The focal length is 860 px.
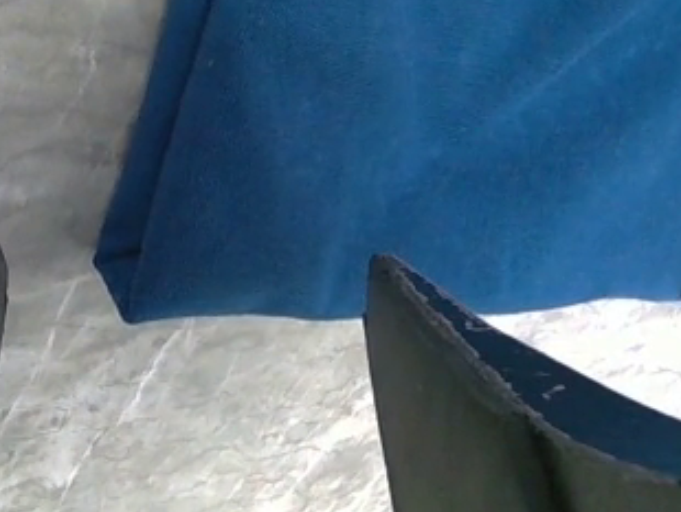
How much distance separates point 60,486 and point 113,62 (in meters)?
0.11

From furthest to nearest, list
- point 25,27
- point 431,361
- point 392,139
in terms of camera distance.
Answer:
point 392,139 > point 25,27 > point 431,361

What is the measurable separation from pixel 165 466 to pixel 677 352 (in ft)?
0.68

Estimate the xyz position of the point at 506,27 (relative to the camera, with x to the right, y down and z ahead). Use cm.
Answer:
(3.7, -5.2, 19.9)

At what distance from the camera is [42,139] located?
0.16 meters

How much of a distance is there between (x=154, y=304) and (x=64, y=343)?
2.2 cm

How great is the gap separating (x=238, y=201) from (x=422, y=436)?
3.17 inches

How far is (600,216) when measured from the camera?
0.815ft

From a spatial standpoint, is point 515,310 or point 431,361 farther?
point 515,310

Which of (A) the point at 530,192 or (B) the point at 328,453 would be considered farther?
(B) the point at 328,453

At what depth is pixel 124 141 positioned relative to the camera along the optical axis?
16.7 cm

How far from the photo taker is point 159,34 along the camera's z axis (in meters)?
0.16

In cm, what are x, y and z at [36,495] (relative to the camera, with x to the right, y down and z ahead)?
(-7.2, 5.7, 20.2)

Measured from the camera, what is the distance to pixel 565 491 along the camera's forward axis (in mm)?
70

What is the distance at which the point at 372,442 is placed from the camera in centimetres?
26.6

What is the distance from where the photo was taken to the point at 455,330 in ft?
0.36

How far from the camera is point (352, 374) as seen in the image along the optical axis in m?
0.24

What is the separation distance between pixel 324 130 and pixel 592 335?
0.16 m

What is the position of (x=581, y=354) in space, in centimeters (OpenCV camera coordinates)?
(7.9, 3.2, 30.6)

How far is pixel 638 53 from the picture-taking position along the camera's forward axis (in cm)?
22.5

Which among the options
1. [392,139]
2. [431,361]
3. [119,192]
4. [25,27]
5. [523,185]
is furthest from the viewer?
[523,185]

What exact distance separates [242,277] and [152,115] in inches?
1.62

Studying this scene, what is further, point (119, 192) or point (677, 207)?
point (677, 207)
